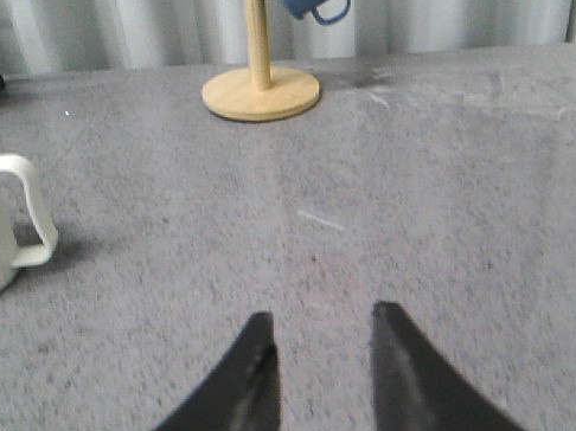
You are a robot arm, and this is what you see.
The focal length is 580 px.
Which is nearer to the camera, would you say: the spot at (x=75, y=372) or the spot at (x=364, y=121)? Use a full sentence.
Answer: Between the spot at (x=364, y=121) and the spot at (x=75, y=372), the nearer to the camera turns out to be the spot at (x=75, y=372).
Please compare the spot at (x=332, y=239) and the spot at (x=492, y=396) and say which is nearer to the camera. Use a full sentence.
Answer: In the comparison between the spot at (x=332, y=239) and the spot at (x=492, y=396), the closer to the camera is the spot at (x=492, y=396).
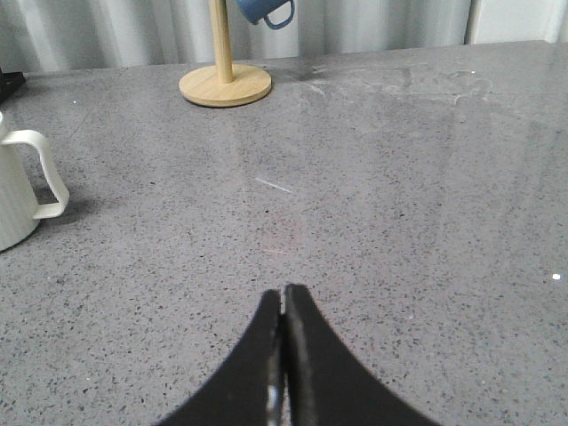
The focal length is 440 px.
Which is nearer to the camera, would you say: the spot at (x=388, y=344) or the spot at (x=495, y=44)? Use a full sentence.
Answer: Between the spot at (x=495, y=44) and the spot at (x=388, y=344), the nearer to the camera turns out to be the spot at (x=388, y=344).
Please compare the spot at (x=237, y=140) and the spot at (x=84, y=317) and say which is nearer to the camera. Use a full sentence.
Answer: In the comparison between the spot at (x=237, y=140) and the spot at (x=84, y=317), the closer to the camera is the spot at (x=84, y=317).
